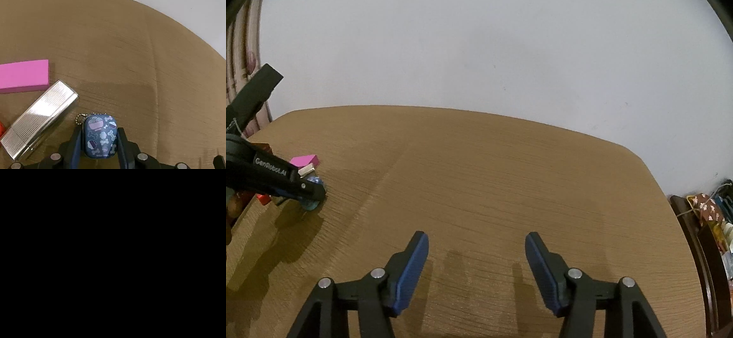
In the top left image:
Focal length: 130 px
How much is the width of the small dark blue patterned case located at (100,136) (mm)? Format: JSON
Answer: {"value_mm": 28}
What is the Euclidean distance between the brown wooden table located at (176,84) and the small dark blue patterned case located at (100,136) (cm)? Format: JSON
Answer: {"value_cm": 15.5}
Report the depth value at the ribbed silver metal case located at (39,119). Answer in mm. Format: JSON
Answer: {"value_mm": 107}
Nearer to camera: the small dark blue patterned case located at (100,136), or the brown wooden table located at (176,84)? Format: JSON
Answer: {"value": "small dark blue patterned case"}
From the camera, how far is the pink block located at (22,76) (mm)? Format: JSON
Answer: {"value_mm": 118}
